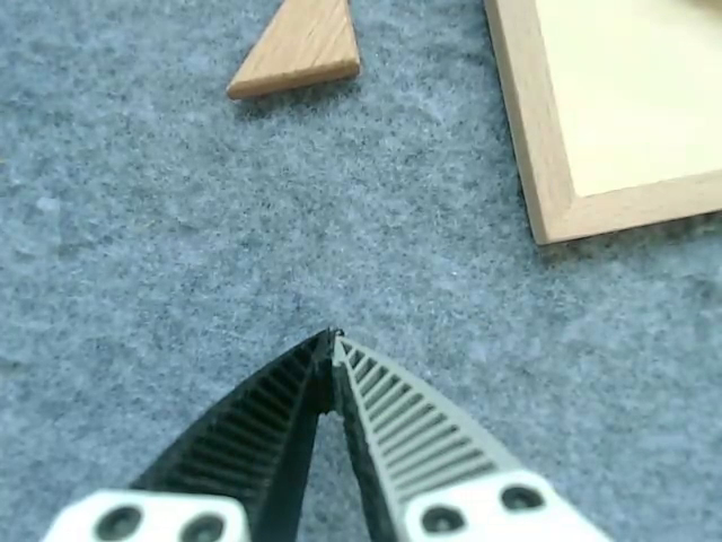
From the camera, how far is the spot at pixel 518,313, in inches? 5.2 in.
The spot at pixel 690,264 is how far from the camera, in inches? 5.2 in.
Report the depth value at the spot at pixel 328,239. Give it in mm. 133 mm.
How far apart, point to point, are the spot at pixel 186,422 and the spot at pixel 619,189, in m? 0.126 m.
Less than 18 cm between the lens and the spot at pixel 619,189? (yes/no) Yes.
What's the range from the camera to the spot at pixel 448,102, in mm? 135 mm.
